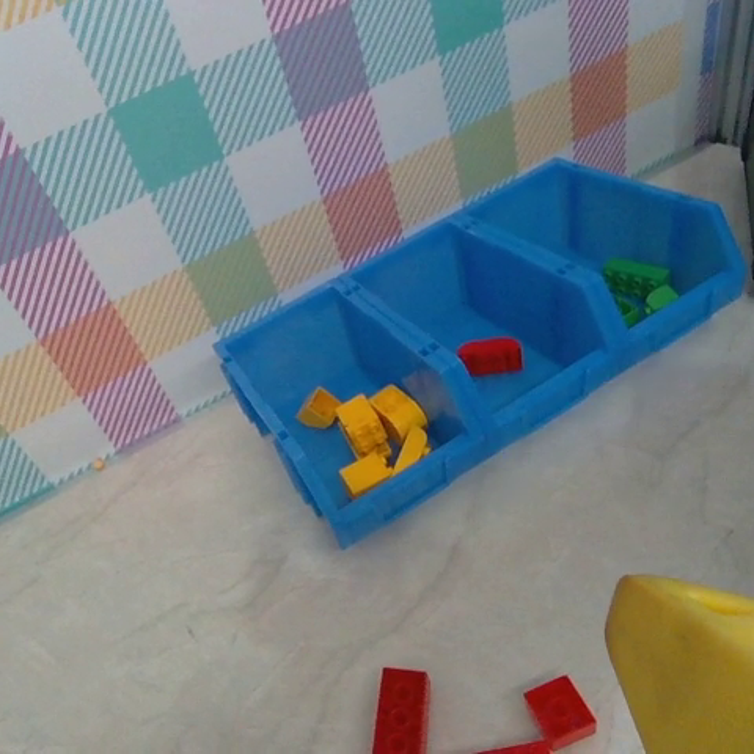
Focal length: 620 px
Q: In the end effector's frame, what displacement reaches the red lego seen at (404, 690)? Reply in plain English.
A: Looks like 7.7 cm right, 30.5 cm down and 21.7 cm forward.
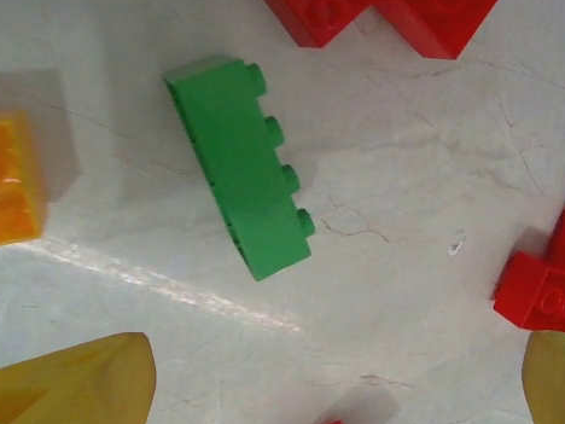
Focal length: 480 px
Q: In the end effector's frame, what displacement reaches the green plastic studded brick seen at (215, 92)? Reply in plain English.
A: Looks like 3.2 cm left, 3.8 cm up and 5.4 cm forward.
